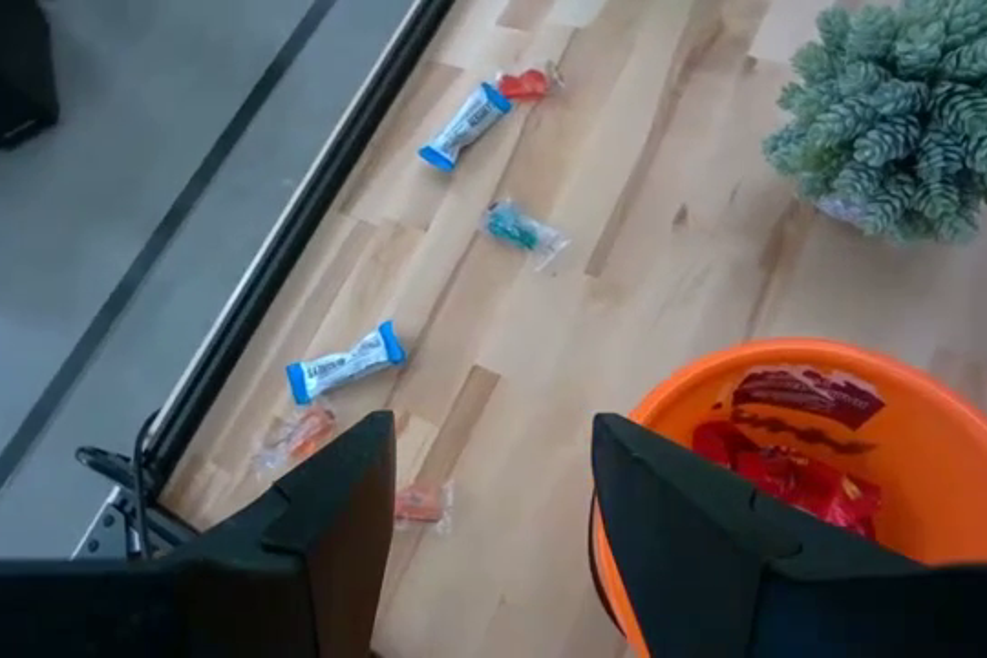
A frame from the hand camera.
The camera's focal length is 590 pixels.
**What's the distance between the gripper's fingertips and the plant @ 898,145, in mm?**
From the fingertips, the distance to the plant @ 898,145 comes to 317 millimetres.

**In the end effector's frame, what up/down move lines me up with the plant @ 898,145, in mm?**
In the gripper's frame, the vertical correction needed to align with the plant @ 898,145 is 44 millimetres up.

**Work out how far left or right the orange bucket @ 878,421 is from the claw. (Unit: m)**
The lateral move that lines the hand up with the orange bucket @ 878,421 is 0.191 metres to the right.

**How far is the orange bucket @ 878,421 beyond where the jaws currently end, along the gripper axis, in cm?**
Moving straight along its axis, the tool tip reaches the level of the orange bucket @ 878,421 after 14.5 centimetres.

